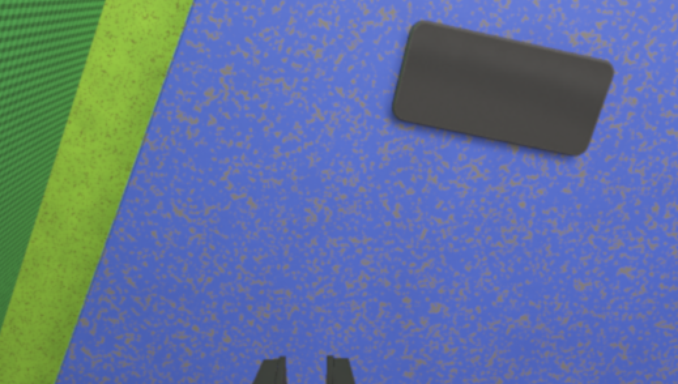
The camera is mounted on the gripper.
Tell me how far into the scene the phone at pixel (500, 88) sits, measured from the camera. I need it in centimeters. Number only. 40
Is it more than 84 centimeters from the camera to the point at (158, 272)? No
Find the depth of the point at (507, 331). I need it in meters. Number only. 0.47
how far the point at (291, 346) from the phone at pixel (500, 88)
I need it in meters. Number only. 0.26
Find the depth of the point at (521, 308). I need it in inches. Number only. 18
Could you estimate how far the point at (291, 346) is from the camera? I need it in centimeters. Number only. 48
